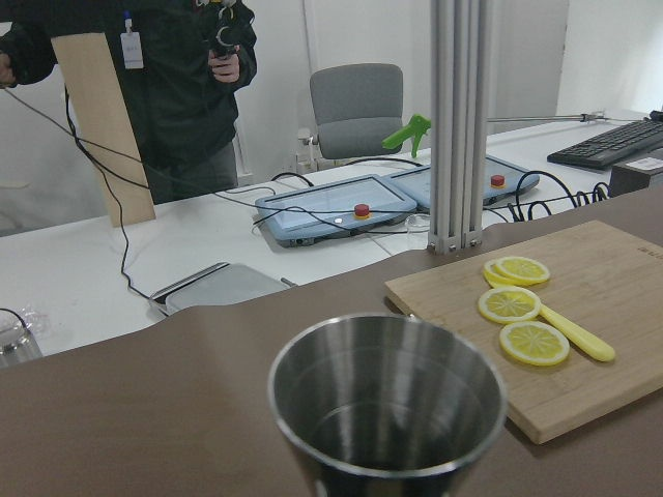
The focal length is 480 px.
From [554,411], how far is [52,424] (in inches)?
16.48

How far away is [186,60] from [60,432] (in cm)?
106.9

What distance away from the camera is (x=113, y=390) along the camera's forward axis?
1.480 ft

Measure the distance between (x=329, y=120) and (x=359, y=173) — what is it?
116.4 cm

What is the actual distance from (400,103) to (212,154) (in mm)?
1205

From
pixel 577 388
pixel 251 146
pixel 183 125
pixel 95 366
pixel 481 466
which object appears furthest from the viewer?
pixel 251 146

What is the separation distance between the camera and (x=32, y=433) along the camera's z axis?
0.411 meters

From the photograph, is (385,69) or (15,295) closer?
(15,295)

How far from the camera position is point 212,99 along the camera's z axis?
1.350 metres

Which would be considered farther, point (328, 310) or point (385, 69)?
point (385, 69)

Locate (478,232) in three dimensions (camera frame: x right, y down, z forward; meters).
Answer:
(0.190, -0.025, 0.629)

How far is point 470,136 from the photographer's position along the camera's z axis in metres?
0.565

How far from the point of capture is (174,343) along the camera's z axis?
0.505 metres

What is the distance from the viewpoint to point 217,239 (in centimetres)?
97.1

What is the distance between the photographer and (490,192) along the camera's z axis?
3.281 feet

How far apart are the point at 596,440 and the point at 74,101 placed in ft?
3.314

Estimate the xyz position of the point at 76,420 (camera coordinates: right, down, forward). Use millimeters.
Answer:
(-224, 148, 420)

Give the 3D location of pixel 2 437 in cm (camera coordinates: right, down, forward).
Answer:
(-28.2, 16.0, 41.0)

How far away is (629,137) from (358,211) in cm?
83.9

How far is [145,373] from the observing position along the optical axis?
470 mm

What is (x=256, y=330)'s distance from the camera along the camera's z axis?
51.7cm

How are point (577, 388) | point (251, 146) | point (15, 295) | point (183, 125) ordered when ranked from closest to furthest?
point (577, 388) < point (15, 295) < point (183, 125) < point (251, 146)
